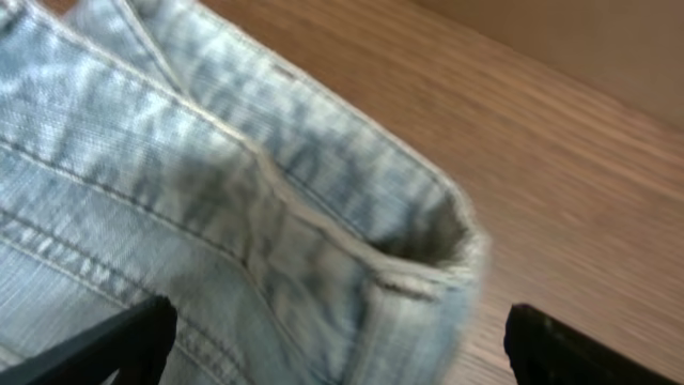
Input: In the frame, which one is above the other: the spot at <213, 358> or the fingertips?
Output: The fingertips
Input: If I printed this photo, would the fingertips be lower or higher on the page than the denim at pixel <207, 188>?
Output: Lower
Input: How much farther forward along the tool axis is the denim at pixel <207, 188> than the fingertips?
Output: ~0.085 meters
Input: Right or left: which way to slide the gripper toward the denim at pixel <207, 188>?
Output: Left
